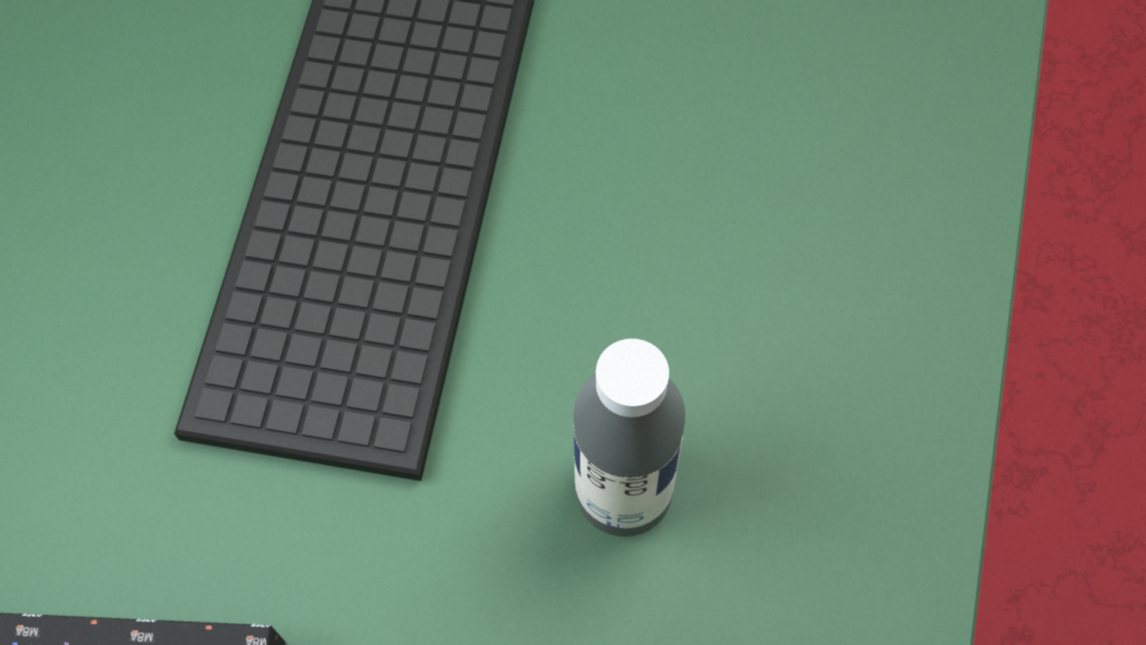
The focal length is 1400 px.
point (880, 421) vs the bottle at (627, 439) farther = point (880, 421)
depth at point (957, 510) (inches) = 28.0
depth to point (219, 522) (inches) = 28.1
